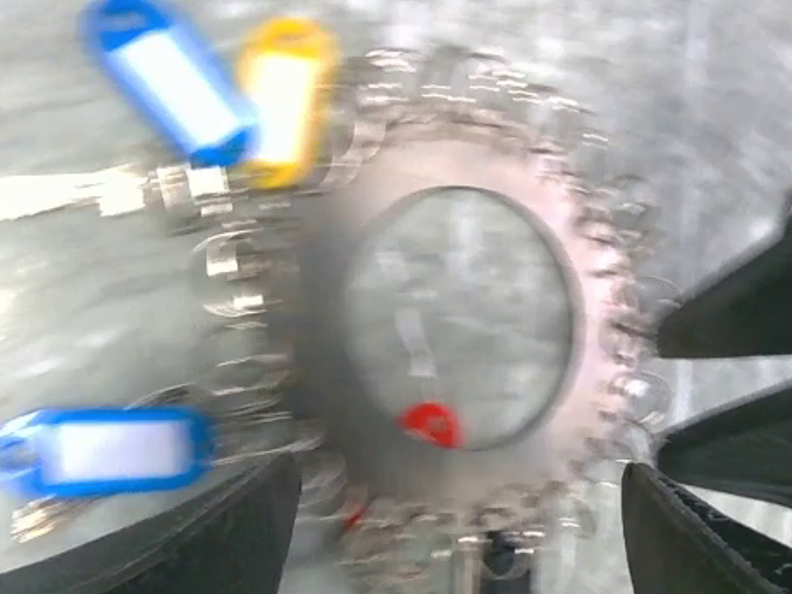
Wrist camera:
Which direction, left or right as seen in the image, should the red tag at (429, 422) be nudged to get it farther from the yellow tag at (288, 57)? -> Right
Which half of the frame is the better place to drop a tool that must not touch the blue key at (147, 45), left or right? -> Right
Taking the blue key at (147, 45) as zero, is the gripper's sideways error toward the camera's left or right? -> Right
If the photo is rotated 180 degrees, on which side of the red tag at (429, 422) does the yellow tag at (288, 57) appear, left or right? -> Right
